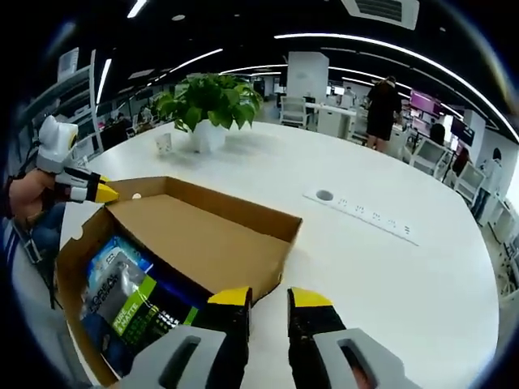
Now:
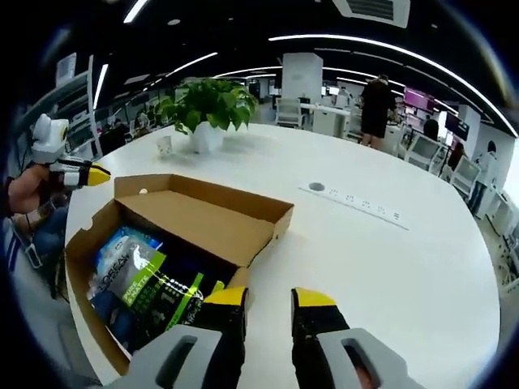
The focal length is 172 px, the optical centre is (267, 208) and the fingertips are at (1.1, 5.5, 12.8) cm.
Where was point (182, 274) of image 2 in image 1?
[174, 306]
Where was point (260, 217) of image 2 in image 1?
[264, 232]
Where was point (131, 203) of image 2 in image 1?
[121, 214]
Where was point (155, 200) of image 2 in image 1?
[149, 207]
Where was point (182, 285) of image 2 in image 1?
[174, 320]
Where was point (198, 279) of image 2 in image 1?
[191, 314]
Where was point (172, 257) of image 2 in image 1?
[162, 284]
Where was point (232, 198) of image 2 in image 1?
[232, 207]
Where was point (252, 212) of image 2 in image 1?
[254, 225]
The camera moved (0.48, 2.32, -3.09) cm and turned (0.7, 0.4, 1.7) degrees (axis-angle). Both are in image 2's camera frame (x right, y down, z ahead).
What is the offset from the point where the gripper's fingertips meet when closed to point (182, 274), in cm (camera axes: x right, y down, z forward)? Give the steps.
In image 1: (174, 306)
Lens distortion: too large to triangulate
Depth by eye ≈ 14.7 cm
Right of the camera ≈ -8.4 cm
Down from the camera ≈ 6.6 cm
Offset = (right, down, depth) − fingertips = (-8.4, 6.6, 14.7) − (1.1, 5.5, 12.8) = (-9.5, 1.1, 1.9) cm
Would the fingertips close on that exact spot? no
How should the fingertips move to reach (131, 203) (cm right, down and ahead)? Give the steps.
In image 1: (121, 214)
Lens distortion: too large to triangulate
Depth by eye ≈ 22.2 cm
Right of the camera ≈ -22.8 cm
Down from the camera ≈ -0.7 cm
Offset = (right, down, depth) − fingertips = (-22.8, -0.7, 22.2) − (1.1, 5.5, 12.8) = (-23.9, -6.2, 9.4) cm
Would the fingertips close on that exact spot? no
